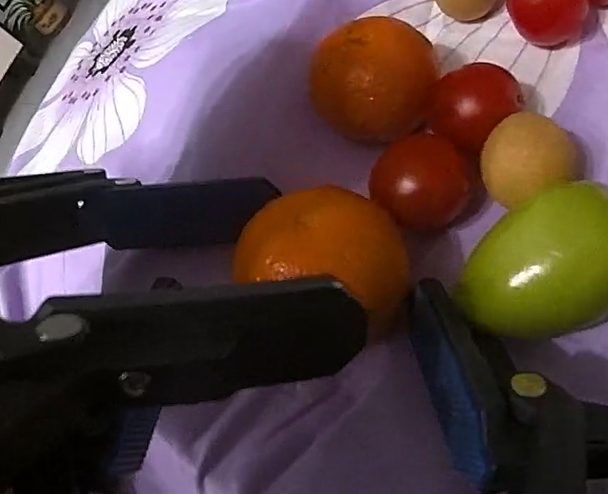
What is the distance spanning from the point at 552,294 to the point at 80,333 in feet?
0.28

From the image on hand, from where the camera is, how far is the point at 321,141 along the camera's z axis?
0.536ft

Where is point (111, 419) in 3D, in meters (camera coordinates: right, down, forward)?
(-0.029, 0.028, 0.068)

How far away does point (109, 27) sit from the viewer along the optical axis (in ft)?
1.16

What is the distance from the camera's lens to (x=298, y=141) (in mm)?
165

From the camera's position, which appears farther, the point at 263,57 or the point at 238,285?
the point at 263,57

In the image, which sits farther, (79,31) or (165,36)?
(79,31)

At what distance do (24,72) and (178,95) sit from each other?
2.09 m

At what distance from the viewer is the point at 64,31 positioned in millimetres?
1840

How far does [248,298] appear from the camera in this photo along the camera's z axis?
77mm

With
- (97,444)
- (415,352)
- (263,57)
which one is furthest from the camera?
(263,57)

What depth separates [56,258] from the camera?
9.57 inches

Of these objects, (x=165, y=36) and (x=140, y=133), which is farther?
(x=165, y=36)

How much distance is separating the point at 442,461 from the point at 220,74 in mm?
178

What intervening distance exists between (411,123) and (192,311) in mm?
98

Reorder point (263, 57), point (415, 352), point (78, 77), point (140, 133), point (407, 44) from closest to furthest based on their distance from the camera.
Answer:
point (415, 352)
point (407, 44)
point (263, 57)
point (140, 133)
point (78, 77)

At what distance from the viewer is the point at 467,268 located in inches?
4.16

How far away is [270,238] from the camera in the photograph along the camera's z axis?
0.12 metres

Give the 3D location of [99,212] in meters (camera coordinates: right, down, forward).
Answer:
(-0.059, -0.008, 0.133)

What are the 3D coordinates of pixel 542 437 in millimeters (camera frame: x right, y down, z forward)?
(36, 30, 64)

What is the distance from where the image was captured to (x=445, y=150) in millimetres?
125

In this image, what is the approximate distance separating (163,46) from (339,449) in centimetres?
24.9

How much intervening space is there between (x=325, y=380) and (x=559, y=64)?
122 millimetres
